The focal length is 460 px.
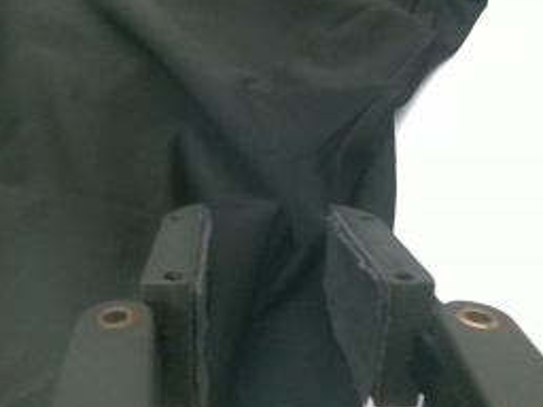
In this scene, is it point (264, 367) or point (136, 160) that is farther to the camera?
point (136, 160)

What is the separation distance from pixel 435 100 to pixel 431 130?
0.054 ft

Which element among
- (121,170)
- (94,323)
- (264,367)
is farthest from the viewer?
(121,170)

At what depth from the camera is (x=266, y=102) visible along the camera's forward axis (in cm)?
19.8

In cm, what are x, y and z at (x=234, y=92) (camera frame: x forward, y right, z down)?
(19.8, -1.6, -4.8)

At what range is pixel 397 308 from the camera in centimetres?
7.4

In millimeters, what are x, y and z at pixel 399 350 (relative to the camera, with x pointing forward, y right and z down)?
(76, 20, 24)

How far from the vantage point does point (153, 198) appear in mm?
177

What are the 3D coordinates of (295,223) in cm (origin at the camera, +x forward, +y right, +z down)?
(17.0, 0.9, 0.7)

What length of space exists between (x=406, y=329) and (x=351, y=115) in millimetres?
134

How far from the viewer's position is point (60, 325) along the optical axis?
14.9 cm

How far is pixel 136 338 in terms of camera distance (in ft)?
0.206

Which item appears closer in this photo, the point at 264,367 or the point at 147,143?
the point at 264,367

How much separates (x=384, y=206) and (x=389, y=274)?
0.349 ft

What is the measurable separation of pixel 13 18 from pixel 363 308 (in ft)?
0.781

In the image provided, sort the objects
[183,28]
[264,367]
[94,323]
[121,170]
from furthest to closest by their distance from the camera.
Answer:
1. [183,28]
2. [121,170]
3. [264,367]
4. [94,323]

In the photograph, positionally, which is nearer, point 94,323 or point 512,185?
point 94,323

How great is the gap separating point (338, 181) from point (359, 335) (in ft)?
0.339

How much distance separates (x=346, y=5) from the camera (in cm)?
23.0

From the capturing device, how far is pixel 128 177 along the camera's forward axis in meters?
0.180

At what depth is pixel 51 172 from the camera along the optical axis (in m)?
0.180

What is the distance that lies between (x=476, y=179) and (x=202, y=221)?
5.24 inches

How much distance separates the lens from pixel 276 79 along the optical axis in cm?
20.9
